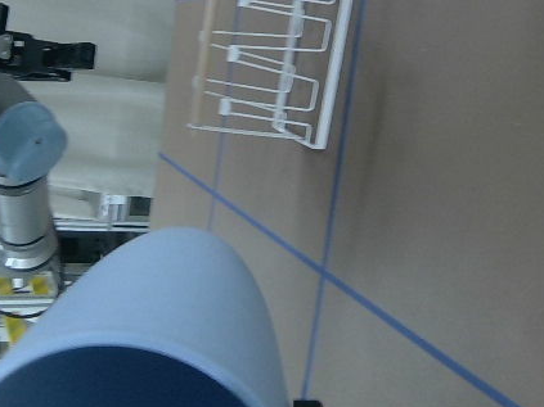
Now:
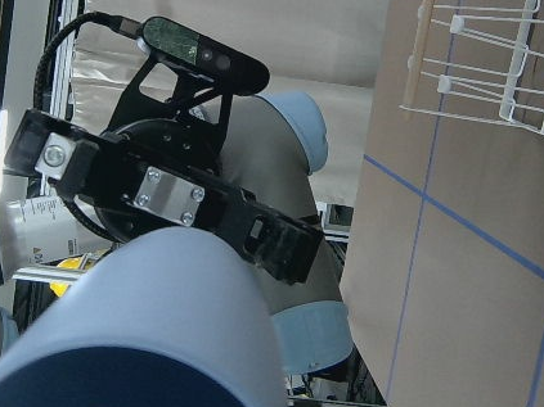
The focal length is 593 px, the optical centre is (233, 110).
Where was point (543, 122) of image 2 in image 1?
[307, 134]
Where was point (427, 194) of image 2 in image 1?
[216, 193]
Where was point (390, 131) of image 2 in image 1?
[181, 132]
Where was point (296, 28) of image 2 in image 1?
[85, 24]
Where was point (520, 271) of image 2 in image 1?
[294, 262]
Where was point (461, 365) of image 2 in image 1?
hidden
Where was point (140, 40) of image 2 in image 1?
moved
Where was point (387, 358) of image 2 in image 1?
hidden
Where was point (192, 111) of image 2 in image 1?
moved
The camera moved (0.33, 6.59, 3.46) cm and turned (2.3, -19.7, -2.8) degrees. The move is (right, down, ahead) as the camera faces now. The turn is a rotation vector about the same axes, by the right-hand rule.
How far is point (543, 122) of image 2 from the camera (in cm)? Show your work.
Same point in image 1: (307, 134)
Lens distortion: small
With the camera's turn undone = (307, 134) rotated by (-2.3, 19.7, 2.8) degrees = (531, 172)
Disparity in y = 172 - 122 = 50 px
Pixels from centre = 172 - 110 = 62 px
Depth = (focal length × move down - pixels from centre × move ahead) / disparity = (593 × 6.59 - 62 × 3.46) / 50 = (3907.87 - 214.52) / 50 = 3693.35 / 50 = 73.9 cm
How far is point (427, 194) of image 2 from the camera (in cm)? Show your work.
Same point in image 1: (216, 193)
Lens distortion: small
With the camera's turn undone = (216, 193) rotated by (-2.3, 19.7, 2.8) degrees = (422, 227)
Disparity in y = 227 - 194 = 33 px
Pixels from centre = 227 - 110 = 117 px
Depth = (focal length × move down - pixels from centre × move ahead) / disparity = (593 × 6.59 - 117 × 3.46) / 33 = (3907.87 - 404.82) / 33 = 3503.05 / 33 = 106.2 cm
